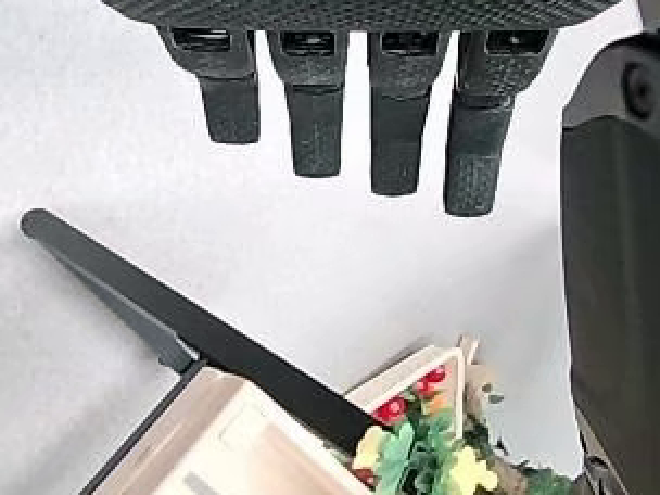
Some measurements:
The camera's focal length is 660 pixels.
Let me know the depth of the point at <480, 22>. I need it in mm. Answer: ~84 mm
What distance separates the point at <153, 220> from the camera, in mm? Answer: ~794 mm
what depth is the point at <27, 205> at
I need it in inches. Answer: ~26.6 in
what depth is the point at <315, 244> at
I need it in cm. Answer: ~104.8 cm
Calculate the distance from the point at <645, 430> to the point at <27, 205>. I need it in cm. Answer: ~69.1 cm
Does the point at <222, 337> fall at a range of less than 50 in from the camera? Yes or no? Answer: Yes
